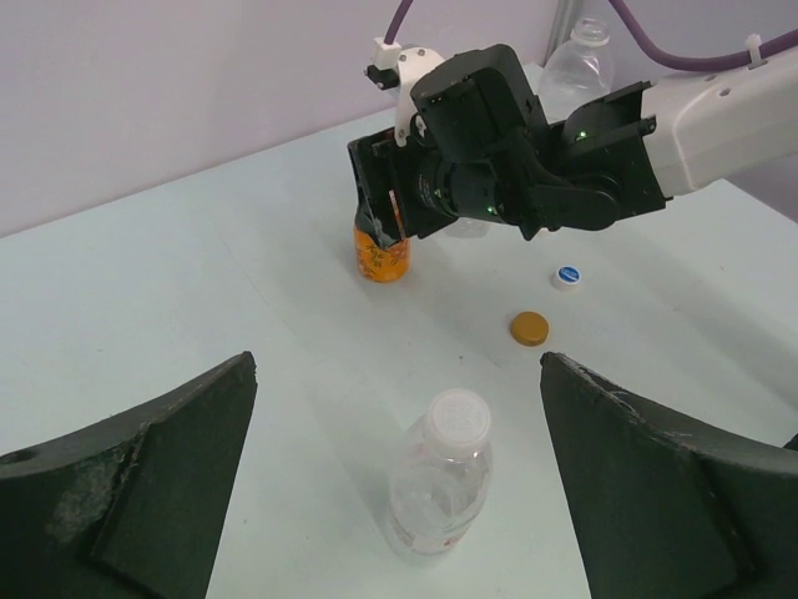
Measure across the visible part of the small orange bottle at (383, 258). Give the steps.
Actual span ≈ 6.2 cm
Edge pixels: (355, 252), (408, 264)
Span in pixels = sqrt((408 - 355)^2 + (264 - 252)^2) = 54 px
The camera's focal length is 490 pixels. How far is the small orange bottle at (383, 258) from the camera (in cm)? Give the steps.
Depth = focal length * actual span / span in pixels = 490 * 6.2 / 54 = 56.3 cm
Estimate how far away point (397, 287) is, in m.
0.58
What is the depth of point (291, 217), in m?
0.65
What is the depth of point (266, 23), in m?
0.62
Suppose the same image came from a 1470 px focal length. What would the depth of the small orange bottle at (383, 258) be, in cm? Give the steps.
Depth = focal length * actual span / span in pixels = 1470 * 6.2 / 54 = 168.8 cm
